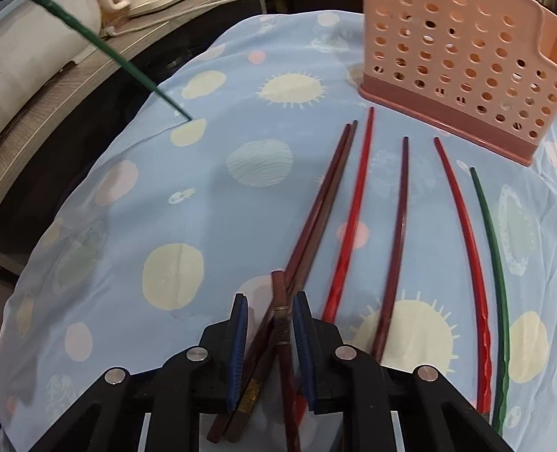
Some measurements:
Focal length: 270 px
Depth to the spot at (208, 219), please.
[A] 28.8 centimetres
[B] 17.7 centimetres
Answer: [B]
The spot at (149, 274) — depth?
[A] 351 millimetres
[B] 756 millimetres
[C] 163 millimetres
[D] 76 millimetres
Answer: [C]
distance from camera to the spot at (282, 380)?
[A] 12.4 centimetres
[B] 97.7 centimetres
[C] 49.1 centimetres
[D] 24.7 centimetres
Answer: [A]
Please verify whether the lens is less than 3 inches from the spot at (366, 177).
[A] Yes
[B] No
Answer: [B]
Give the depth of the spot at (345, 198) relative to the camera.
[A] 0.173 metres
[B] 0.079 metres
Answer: [A]
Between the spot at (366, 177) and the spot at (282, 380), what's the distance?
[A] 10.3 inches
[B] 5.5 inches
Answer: [B]
